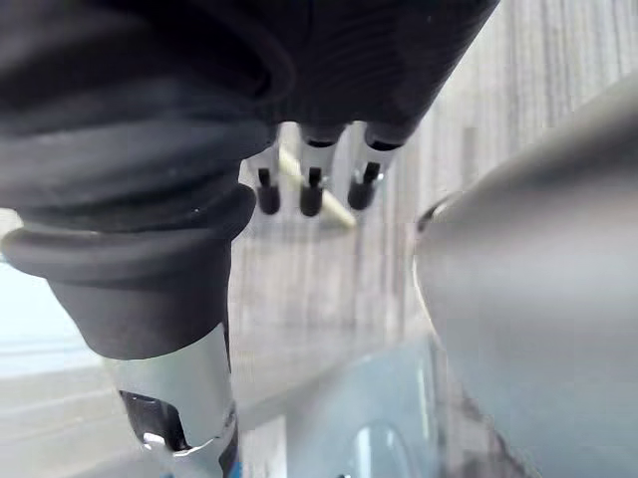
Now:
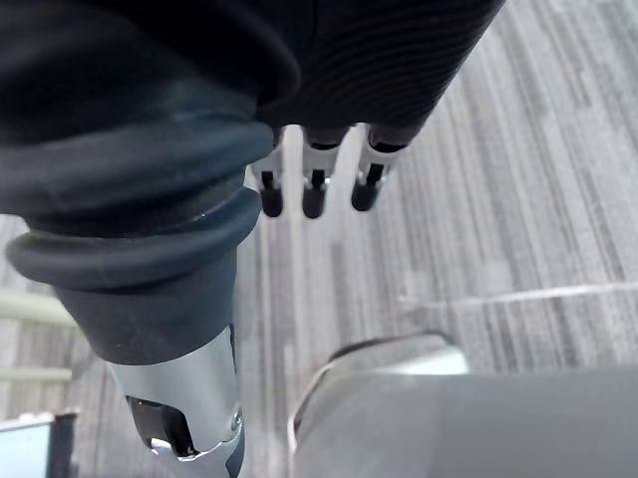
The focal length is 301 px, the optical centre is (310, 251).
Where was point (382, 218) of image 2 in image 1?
[526, 100]
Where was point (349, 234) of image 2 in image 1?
[488, 116]
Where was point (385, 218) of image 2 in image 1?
[529, 100]
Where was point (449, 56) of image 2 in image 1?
on the gripper
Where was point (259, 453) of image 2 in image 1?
[386, 292]
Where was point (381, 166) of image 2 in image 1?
on the gripper
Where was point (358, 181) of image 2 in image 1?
on the gripper
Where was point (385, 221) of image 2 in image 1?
[529, 102]
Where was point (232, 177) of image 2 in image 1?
on the gripper
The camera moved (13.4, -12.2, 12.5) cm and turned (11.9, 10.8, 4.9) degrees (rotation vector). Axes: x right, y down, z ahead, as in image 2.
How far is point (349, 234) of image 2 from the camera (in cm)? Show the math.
Match in image 1: (488, 116)
Lens distortion: small
Without the rotation = (488, 116) rotated by (-11.9, -10.8, -4.9) degrees = (402, 183)
Disparity in x = 402 − 349 = 53 px
Pixels from centre = 402 − 310 = 92 px
Depth = (focal length × move right − pixels from centre × move ahead) ÷ disparity = (301 × 13.4 − 92 × 12.5) ÷ 53 = (4033.4 − 1150) ÷ 53 = 2883.4 ÷ 53 = 54.4 cm
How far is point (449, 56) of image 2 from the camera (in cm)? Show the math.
Match in image 1: it moves with the camera, so can't triangulate
Depth by eye ≈ 6.4 cm
